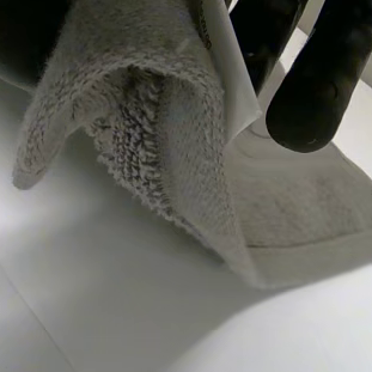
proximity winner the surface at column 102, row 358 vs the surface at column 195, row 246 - the surface at column 102, row 358
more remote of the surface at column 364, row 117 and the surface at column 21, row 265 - the surface at column 364, row 117
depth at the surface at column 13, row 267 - 18.6cm
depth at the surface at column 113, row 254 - 21.3cm
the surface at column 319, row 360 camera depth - 23.4cm
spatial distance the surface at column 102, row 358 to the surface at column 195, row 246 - 7.8cm
